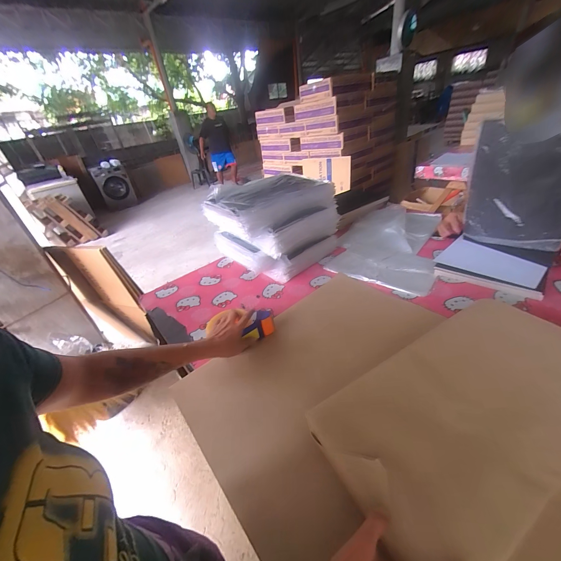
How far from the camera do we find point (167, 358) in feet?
1.620

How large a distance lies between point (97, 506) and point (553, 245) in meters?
1.097

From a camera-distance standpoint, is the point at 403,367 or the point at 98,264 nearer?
the point at 403,367

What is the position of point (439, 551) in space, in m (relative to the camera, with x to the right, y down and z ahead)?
(0.183, 0.311, 0.297)

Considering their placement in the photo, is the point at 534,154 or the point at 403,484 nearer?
the point at 403,484

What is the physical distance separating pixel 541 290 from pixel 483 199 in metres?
0.318

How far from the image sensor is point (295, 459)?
452 millimetres

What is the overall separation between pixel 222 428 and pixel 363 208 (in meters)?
1.164

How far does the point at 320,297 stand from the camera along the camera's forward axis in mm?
825

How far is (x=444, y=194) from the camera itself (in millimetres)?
2324

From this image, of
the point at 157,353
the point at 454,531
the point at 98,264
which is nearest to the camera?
the point at 454,531

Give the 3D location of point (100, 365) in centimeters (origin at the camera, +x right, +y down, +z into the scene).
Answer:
(-28.8, 13.6, 41.5)

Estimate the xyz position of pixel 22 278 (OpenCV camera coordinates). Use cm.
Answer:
(-129.2, -1.2, 129.7)

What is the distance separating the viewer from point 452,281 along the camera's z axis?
80.7 centimetres

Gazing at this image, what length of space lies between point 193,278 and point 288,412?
0.685 m

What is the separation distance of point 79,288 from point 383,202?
1959 millimetres

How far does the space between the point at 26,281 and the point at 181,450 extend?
117.8 cm

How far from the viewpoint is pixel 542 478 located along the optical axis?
1.095 feet

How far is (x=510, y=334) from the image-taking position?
0.504 m

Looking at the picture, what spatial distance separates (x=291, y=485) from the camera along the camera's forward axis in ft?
1.373

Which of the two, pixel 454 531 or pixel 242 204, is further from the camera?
pixel 242 204

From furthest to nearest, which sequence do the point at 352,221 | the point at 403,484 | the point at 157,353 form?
1. the point at 352,221
2. the point at 157,353
3. the point at 403,484

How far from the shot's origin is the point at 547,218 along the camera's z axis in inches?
28.10
